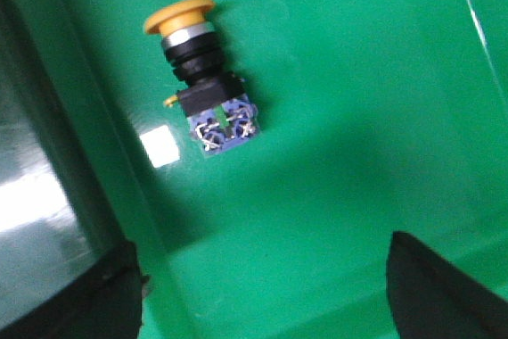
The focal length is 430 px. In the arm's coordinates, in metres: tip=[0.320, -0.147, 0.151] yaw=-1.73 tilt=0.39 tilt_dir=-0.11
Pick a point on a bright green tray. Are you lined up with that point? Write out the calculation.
Bright green tray: at (394, 67)
Going straight down, the gripper lands at: (271, 213)
Offset right in the image ≈ 0.076 m
Offset up in the image ≈ 0.084 m
Image right, in the arm's axes = (cos(yaw), sin(yaw)) = (cos(-1.73), sin(-1.73)) = (-0.159, -0.987)
Image up, in the arm's axes = (-sin(yaw), cos(yaw)) = (0.987, -0.159)
Move = offset right * image right + offset up * image up = 0.076 * (-0.159, -0.987) + 0.084 * (0.987, -0.159) = (0.071, -0.088) m
Target = tip + move = (0.320, -0.147) + (0.071, -0.088) = (0.391, -0.235) m
Distance to move = sqrt(0.071^2 + (-0.088)^2) = 0.113 m
Lined up (within 0.02 m)? 0.113 >= 0.02, so no
